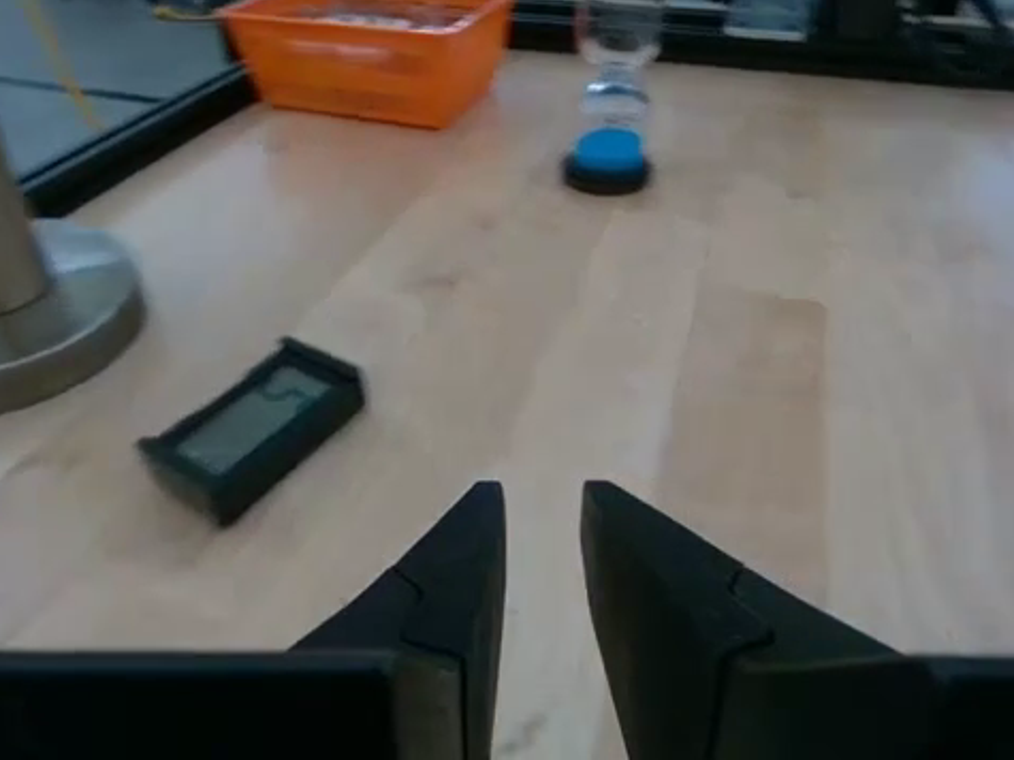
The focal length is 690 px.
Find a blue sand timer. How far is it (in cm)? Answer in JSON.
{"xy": [607, 169], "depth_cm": 33.7}
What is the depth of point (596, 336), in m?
0.254
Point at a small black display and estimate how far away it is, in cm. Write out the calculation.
Position in the image: (233, 449)
Opposite edges: (173, 491), (344, 363)
Apparent span = √((344 - 173)² + (491 - 363)²) = 214 px
Physical span ≈ 6.3 cm
Distance = focal length × physical span / apparent span = 690 × 6.3 / 214 = 20.3 cm
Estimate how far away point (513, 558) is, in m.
0.183
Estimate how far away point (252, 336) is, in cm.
26.0
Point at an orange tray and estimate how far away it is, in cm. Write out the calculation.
Position in the image: (355, 69)
Opposite edges: (244, 59), (498, 59)
Apparent span = 498 - 244 = 254 px
Physical span ≈ 15.5 cm
Distance = focal length × physical span / apparent span = 690 × 15.5 / 254 = 42.1 cm
